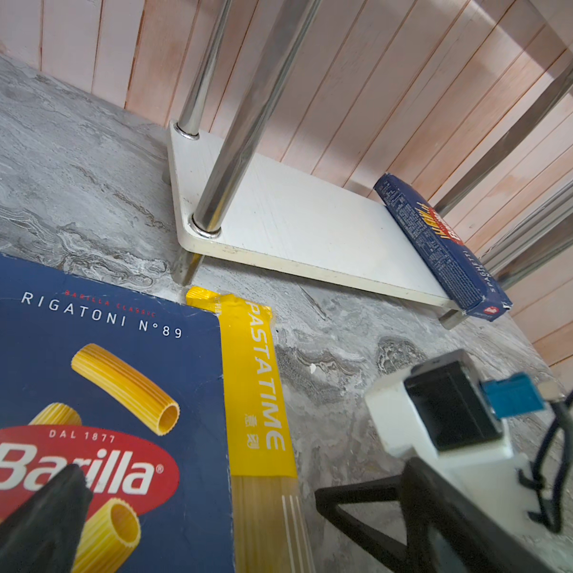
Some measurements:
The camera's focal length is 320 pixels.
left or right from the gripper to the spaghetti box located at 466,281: right
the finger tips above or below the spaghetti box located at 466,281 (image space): below
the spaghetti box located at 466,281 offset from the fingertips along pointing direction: 31.7 cm
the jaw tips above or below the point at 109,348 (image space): below
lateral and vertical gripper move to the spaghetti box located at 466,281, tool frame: 29.8 cm right, then 8.4 cm down
